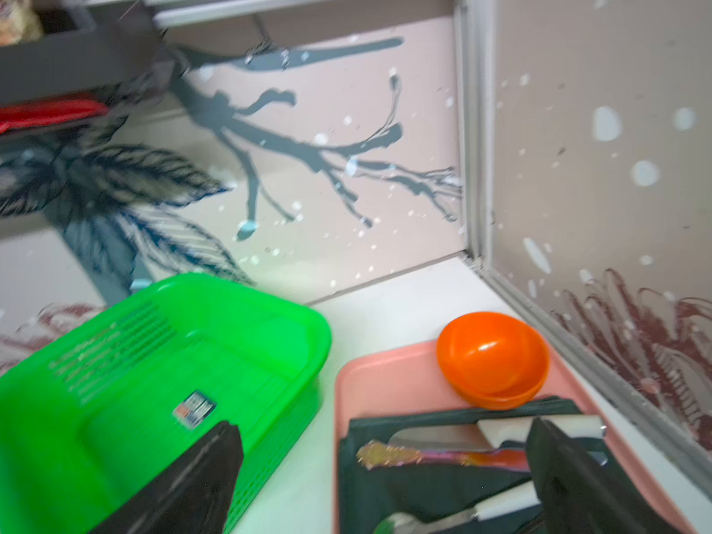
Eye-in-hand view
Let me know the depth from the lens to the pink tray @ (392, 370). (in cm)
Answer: 38.9 cm, roughly.
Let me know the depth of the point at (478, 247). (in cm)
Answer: 59.6 cm, roughly.
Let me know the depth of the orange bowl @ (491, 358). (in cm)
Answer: 32.9 cm, roughly.
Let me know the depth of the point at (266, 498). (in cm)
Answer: 30.7 cm, roughly.
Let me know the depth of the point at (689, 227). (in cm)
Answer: 24.2 cm, roughly.
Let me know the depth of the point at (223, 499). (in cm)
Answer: 9.5 cm, roughly.
